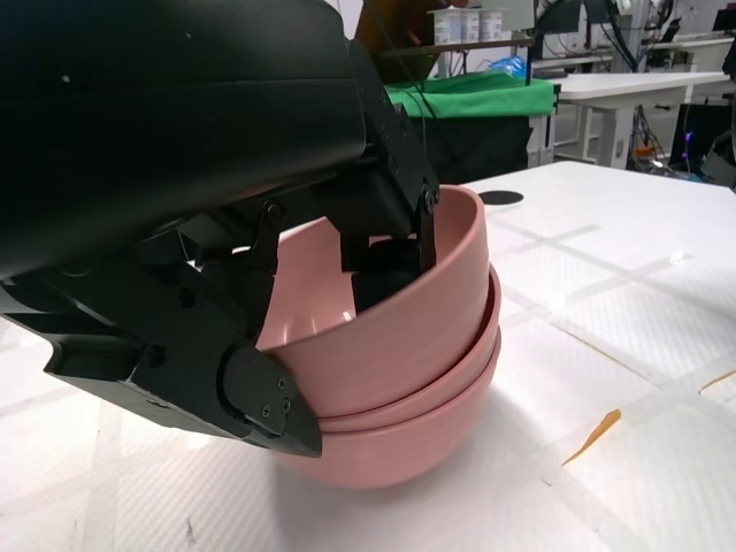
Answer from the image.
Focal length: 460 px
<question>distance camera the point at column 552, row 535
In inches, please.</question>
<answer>6.8</answer>
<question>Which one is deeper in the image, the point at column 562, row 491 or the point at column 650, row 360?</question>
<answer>point at column 650, row 360</answer>
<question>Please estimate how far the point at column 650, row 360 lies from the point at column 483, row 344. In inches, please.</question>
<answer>6.1</answer>
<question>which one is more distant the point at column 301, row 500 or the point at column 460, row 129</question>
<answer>point at column 460, row 129</answer>
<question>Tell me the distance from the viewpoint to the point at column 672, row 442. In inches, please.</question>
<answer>8.1</answer>
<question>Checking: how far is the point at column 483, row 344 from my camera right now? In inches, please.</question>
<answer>6.5</answer>
